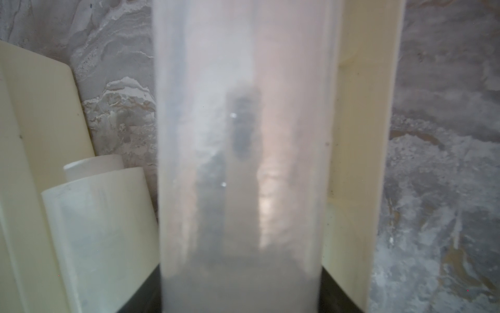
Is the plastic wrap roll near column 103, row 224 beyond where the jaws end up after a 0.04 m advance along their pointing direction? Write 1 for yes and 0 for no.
0

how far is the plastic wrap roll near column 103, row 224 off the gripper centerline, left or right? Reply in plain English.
Around 0.097 m to the left.

